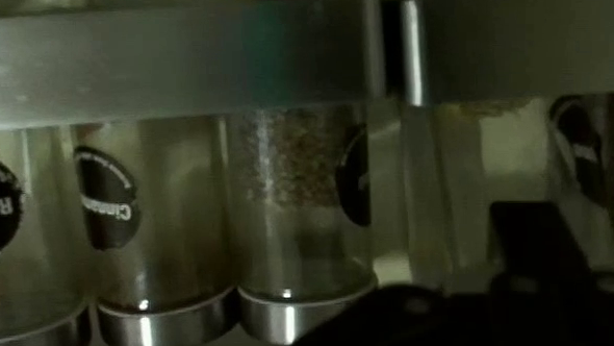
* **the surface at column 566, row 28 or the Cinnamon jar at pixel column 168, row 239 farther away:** Cinnamon jar at pixel column 168, row 239
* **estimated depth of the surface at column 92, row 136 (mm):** 219
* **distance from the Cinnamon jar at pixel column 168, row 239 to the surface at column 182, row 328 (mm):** 27
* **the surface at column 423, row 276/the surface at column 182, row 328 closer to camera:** surface at column 182, row 328
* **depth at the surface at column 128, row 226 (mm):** 224
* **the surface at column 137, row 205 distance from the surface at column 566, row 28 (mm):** 126
